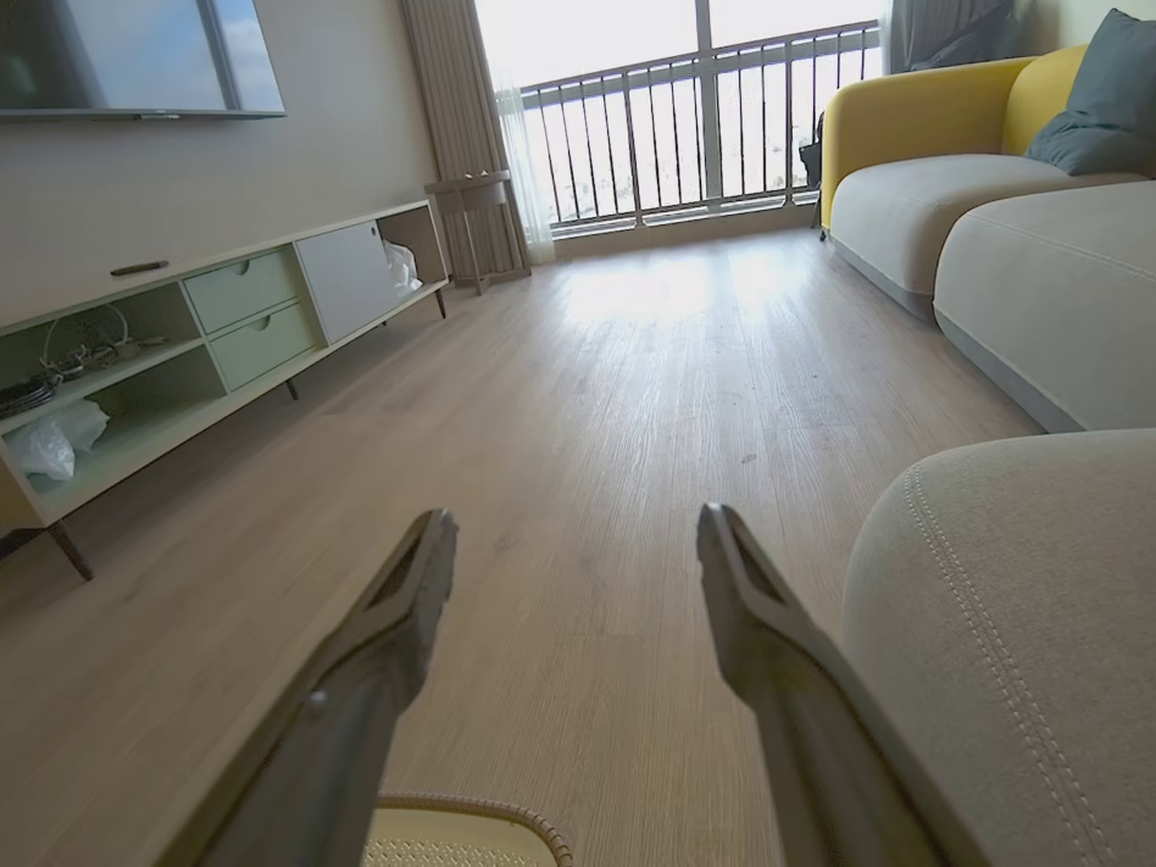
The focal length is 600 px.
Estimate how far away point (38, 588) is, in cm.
113.4
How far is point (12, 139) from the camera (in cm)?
128.6
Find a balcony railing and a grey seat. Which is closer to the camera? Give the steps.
Balcony railing: pixel (666, 137), depth ≈ 319.6 cm
Grey seat: pixel (1067, 663), depth ≈ 27.0 cm
Depths: 27.0 < 319.6
Answer: grey seat
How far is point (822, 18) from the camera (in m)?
2.817
